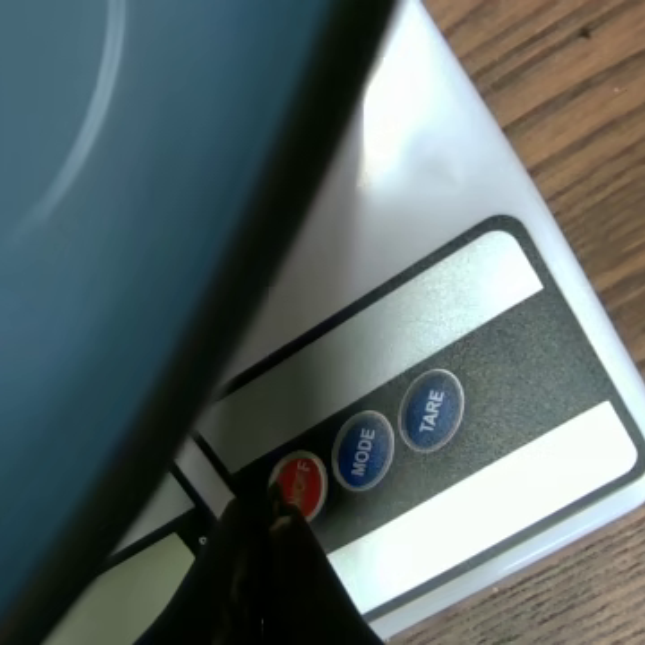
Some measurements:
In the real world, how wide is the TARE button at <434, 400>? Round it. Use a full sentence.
Measured across, the TARE button at <434, 400> comes to 1 centimetre.

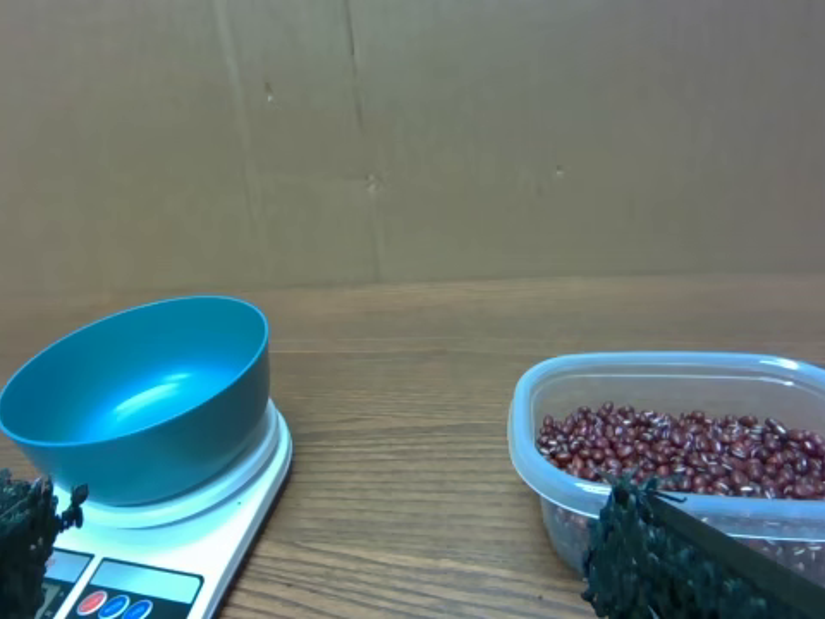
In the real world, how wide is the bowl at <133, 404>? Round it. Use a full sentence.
Measured across, the bowl at <133, 404> comes to 14 centimetres.

